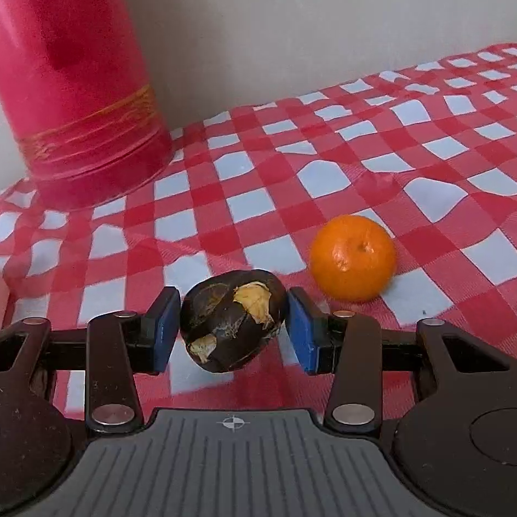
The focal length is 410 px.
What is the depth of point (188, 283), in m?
0.232
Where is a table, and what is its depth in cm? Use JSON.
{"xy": [481, 170], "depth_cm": 25.2}
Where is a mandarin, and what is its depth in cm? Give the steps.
Location: (353, 258)
Edge pixels: (346, 301), (360, 215)
Size in pixels = √((360 − 346)² + (301 − 215)²) = 87 px
Real size ≈ 4.0 cm
Distance = focal length × real size ÷ size in pixels = 410 × 4.0 ÷ 87 = 18.9 cm
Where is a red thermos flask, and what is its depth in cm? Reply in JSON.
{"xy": [59, 22], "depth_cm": 26.4}
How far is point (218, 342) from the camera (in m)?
0.128
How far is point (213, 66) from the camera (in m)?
0.453
